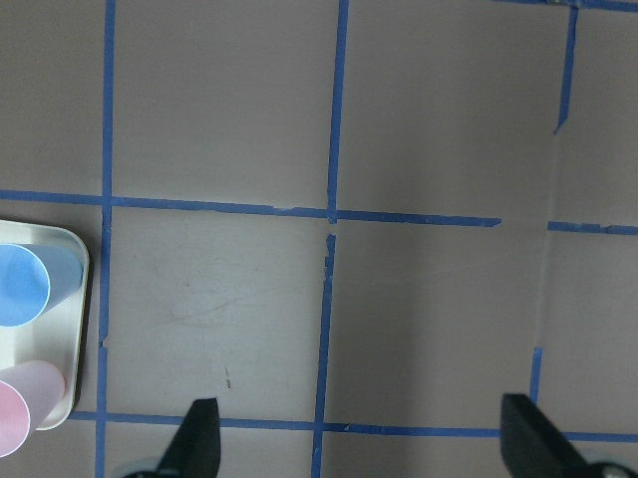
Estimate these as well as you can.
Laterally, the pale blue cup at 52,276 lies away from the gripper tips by 10.2 in to the left.
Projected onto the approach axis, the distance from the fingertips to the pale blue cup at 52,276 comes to 10.2 in.
